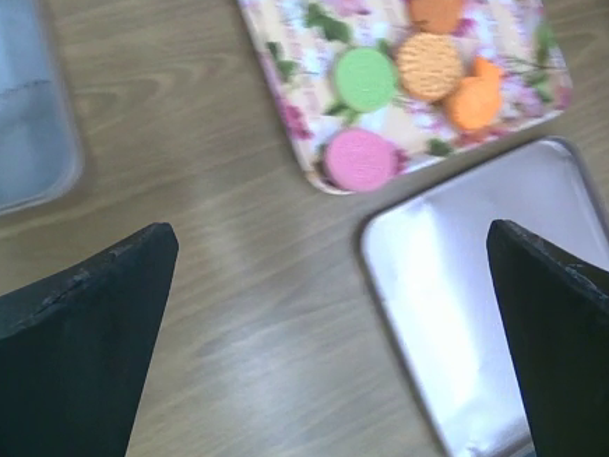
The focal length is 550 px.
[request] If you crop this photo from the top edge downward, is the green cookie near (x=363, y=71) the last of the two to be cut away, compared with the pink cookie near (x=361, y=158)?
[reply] No
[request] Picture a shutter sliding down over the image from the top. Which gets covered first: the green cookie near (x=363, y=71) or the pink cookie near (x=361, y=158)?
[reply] The green cookie
